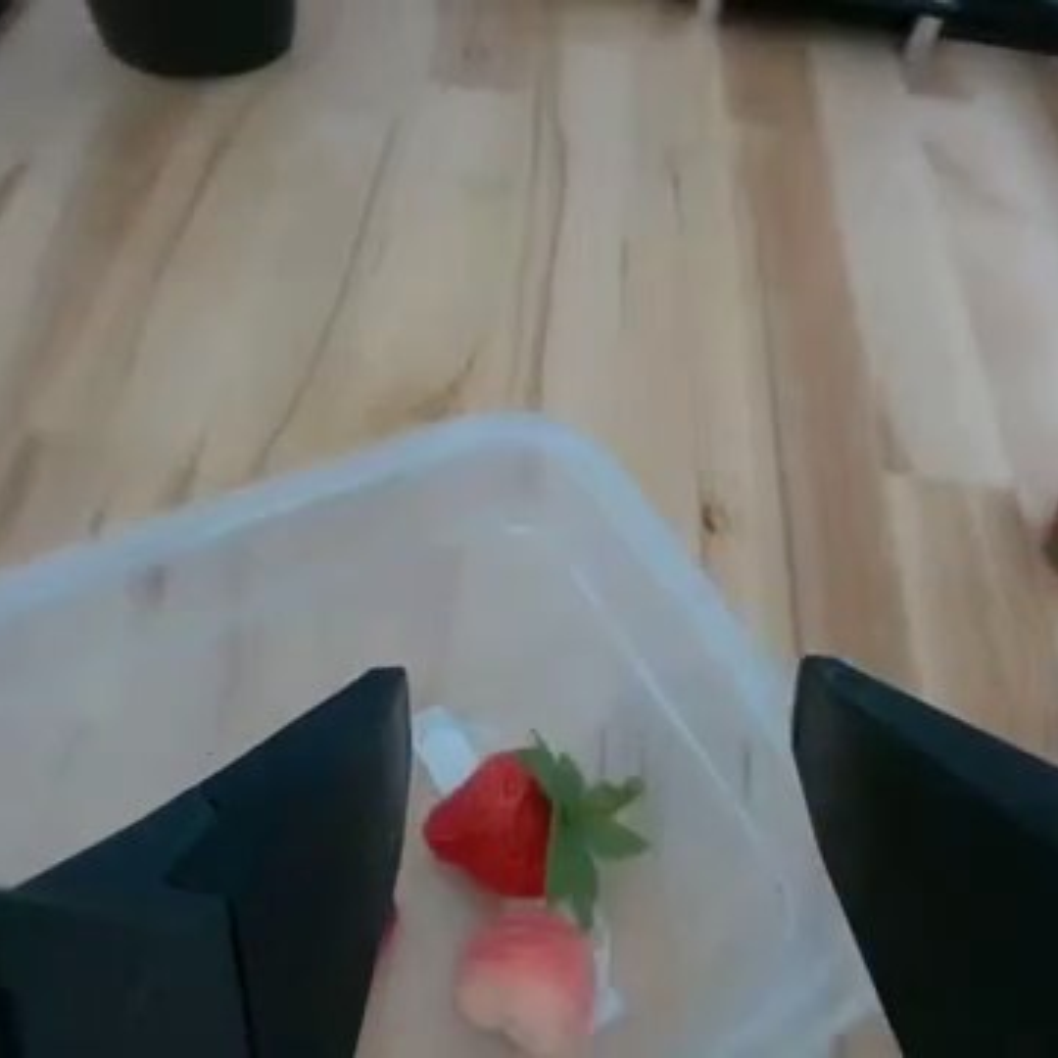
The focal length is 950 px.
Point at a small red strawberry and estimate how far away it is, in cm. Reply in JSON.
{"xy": [521, 827], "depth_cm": 19.8}
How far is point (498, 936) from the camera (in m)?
0.189
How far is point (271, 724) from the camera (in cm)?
23.5
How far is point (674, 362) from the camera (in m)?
0.324
